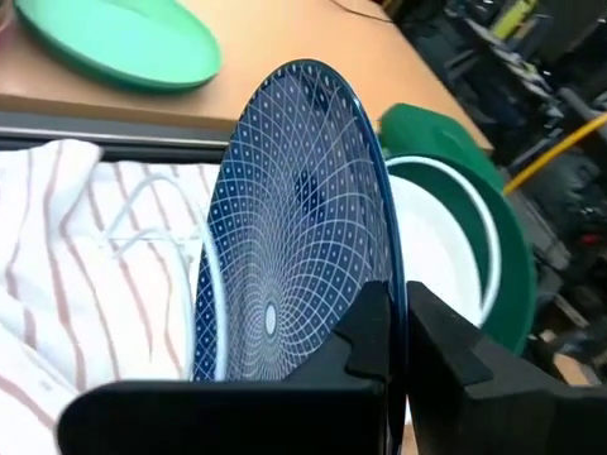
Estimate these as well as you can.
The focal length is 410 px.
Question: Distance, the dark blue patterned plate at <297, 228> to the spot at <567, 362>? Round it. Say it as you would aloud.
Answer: Forty-four centimetres.

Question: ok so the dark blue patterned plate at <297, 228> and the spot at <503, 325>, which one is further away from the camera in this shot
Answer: The spot at <503, 325>.

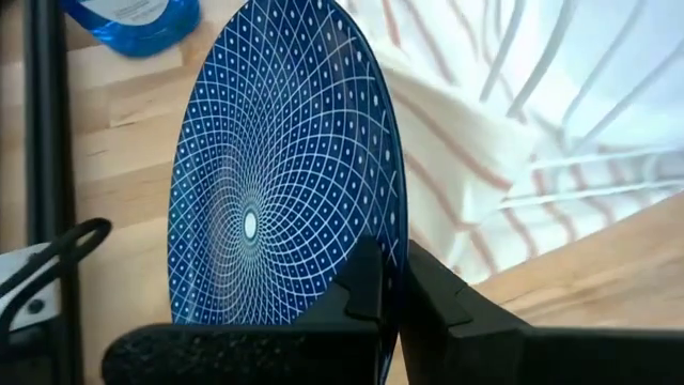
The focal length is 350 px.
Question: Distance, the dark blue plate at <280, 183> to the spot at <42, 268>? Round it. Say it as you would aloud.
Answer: Twenty-one centimetres.

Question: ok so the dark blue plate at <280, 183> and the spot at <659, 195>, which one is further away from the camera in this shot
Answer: The spot at <659, 195>.

